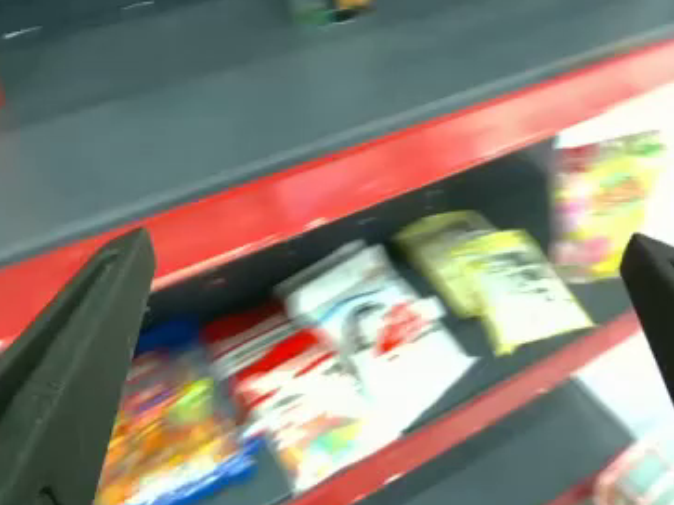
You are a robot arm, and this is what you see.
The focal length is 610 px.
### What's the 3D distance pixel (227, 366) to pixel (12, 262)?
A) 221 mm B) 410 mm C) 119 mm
B

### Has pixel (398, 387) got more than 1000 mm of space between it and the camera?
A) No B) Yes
A

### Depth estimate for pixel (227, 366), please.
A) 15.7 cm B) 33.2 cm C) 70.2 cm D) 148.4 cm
C

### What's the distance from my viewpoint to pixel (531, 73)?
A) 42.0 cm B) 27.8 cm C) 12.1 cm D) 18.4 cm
A

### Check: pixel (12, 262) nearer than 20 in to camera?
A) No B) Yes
B

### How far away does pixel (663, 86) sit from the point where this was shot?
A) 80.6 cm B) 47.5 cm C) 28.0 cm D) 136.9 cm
B

